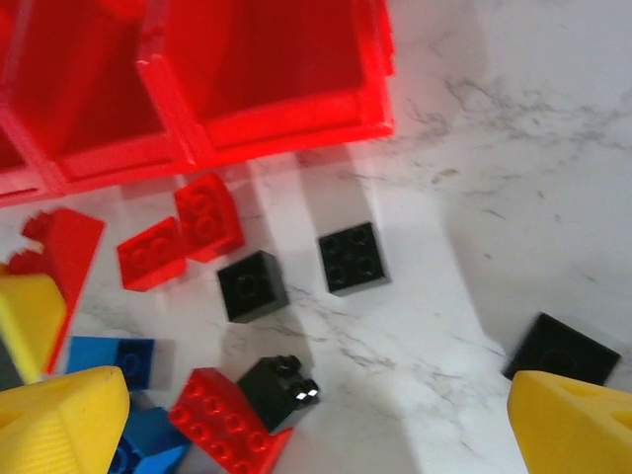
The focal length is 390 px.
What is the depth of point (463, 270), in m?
0.20
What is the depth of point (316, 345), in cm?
21.7
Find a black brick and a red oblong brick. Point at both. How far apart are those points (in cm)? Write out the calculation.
Black brick: at (281, 387), depth ≈ 18.6 cm
Red oblong brick: at (227, 430), depth ≈ 19.8 cm
Difference across the image ≈ 4.0 cm
Depth difference = 19.8 − 18.6 = 1.2 cm
Straight-line distance = √(difference across the image² + depth difference²) = √(4.0² + 1.2²) = 4.2 cm
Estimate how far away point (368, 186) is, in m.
0.23
